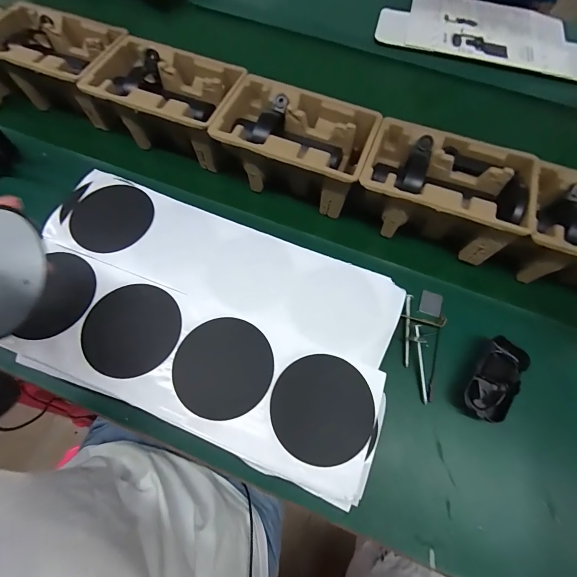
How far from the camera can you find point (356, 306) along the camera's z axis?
1.133 feet

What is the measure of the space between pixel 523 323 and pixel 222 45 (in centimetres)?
94.1

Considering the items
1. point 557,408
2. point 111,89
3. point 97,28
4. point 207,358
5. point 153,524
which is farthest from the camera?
point 97,28

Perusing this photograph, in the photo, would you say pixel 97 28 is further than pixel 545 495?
Yes

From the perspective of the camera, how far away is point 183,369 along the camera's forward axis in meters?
0.30

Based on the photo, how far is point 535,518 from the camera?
35.9 cm

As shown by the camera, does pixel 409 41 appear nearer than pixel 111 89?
No

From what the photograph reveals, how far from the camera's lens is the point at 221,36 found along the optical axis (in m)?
0.82

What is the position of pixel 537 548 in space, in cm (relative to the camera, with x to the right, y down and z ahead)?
(26.7, 28.0, 34.3)

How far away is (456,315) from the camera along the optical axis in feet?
1.50

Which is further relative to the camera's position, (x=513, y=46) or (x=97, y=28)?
(x=513, y=46)

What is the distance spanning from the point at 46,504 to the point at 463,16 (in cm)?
114.1

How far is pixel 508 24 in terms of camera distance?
732 millimetres

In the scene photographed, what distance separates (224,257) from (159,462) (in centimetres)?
30.1

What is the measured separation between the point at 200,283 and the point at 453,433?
357 millimetres

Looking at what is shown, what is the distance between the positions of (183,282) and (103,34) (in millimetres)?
509

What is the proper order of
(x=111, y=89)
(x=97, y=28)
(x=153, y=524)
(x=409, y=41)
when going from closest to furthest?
(x=153, y=524)
(x=111, y=89)
(x=97, y=28)
(x=409, y=41)

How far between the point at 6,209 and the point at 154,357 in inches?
6.55

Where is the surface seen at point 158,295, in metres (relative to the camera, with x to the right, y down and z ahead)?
(-0.137, 0.008, 0.336)

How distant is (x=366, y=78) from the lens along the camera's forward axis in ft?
2.57

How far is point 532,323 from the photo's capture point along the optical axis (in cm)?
44.8

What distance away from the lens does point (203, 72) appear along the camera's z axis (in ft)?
1.71

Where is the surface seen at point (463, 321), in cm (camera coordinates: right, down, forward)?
(24.8, 4.6, 45.3)
